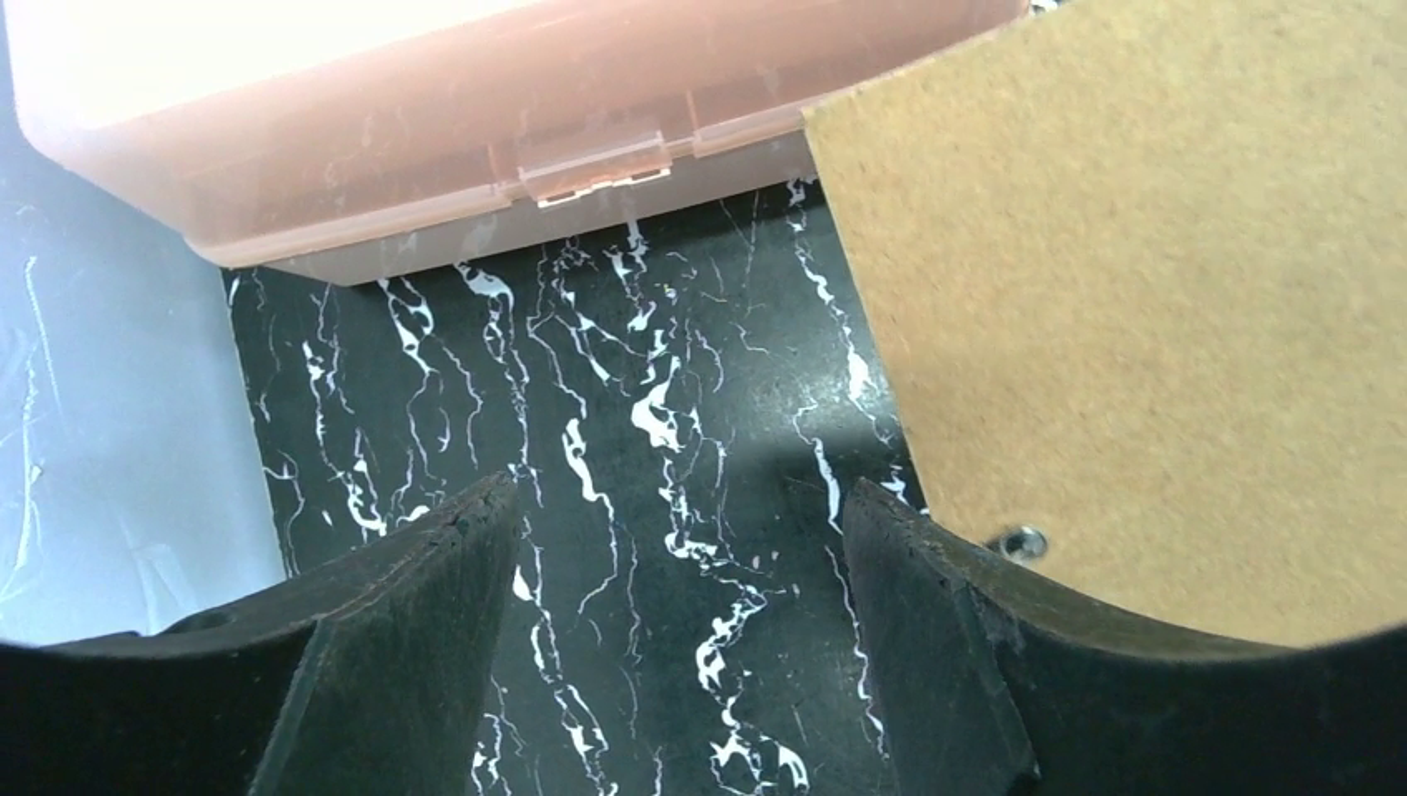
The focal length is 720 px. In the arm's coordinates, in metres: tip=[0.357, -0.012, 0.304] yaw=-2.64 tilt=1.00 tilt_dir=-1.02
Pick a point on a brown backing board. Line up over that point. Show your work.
Brown backing board: at (1115, 183)
Where the gripper would land: (723, 491)
Gap right in the picture ≈ 0.059 m
Gap up in the picture ≈ 0.037 m
Picture right, in the arm's axes = (cos(yaw), sin(yaw)) = (cos(-2.64), sin(-2.64)) = (-0.877, -0.481)
Picture up, in the arm's axes = (-sin(yaw), cos(yaw)) = (0.481, -0.877)
Move = gap right × picture right + gap up × picture up = 0.059 × (-0.877, -0.481) + 0.037 × (0.481, -0.877) = (-0.034, -0.061) m
Target = tip + move = (0.357, -0.012) + (-0.034, -0.061) = (0.323, -0.073) m
Length of the move = √((-0.034)² + (-0.061)²) = 0.070 m
Lined up already (within 0.02 m)? 0.070 ≥ 0.02, so no
